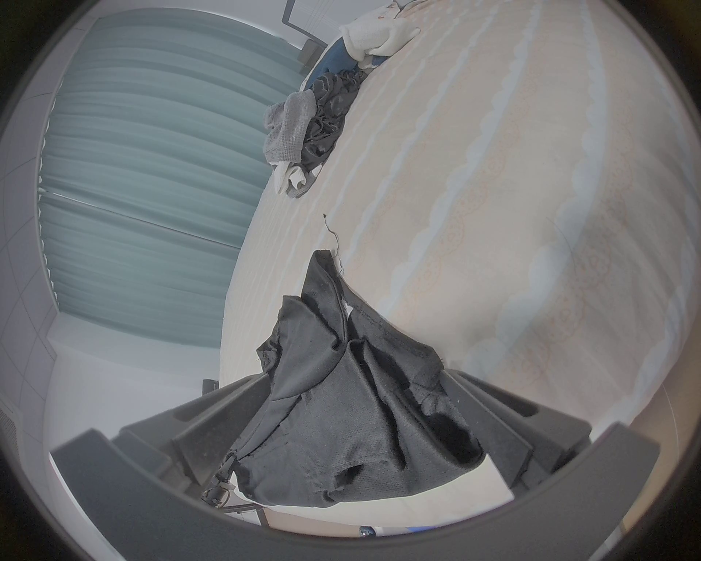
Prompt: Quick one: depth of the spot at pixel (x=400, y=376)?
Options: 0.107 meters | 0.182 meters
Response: 0.107 meters

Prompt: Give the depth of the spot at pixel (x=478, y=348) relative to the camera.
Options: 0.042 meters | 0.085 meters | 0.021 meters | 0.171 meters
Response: 0.085 meters

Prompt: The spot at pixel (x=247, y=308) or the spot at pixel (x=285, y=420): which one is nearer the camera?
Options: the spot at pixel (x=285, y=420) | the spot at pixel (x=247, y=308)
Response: the spot at pixel (x=285, y=420)

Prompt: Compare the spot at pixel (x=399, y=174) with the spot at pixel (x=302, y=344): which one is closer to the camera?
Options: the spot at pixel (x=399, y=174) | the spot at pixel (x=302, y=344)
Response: the spot at pixel (x=399, y=174)

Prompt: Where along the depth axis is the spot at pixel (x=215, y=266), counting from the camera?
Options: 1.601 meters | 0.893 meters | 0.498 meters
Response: 1.601 meters

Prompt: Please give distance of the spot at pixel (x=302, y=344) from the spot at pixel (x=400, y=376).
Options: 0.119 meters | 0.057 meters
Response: 0.119 meters

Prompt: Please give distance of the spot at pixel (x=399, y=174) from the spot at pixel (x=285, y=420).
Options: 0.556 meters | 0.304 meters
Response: 0.304 meters

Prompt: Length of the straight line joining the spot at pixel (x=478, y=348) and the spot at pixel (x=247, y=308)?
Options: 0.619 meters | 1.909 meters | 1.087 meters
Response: 0.619 meters

